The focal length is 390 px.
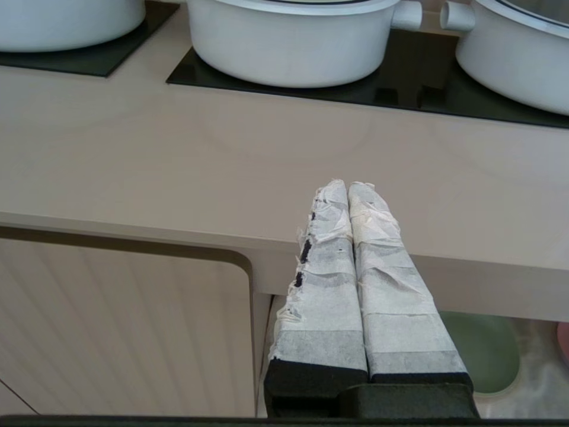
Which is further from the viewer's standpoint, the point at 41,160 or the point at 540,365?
the point at 540,365

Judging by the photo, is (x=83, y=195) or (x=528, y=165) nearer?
(x=83, y=195)

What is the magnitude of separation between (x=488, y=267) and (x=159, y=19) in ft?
2.215

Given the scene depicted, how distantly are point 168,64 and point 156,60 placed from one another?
22 millimetres

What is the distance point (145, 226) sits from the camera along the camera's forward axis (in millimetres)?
344

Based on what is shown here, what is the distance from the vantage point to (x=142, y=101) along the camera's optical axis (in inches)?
19.76

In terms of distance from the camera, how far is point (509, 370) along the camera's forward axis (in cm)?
68.1

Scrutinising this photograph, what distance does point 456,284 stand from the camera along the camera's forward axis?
1.170ft

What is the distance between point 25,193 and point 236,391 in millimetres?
377

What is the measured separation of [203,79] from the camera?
1.806ft

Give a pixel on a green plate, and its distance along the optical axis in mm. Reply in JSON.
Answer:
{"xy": [485, 356], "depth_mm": 709}

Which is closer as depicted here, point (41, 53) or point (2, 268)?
point (2, 268)

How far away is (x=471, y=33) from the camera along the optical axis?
59.4cm

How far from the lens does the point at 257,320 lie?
0.447 m

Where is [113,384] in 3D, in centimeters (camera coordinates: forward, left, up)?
(58.9, 25.3, -25.4)

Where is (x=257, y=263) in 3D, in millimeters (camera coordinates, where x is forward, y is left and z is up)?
(366, 24, -47)

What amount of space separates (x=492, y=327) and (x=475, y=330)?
0.037m

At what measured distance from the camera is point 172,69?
22.52 inches
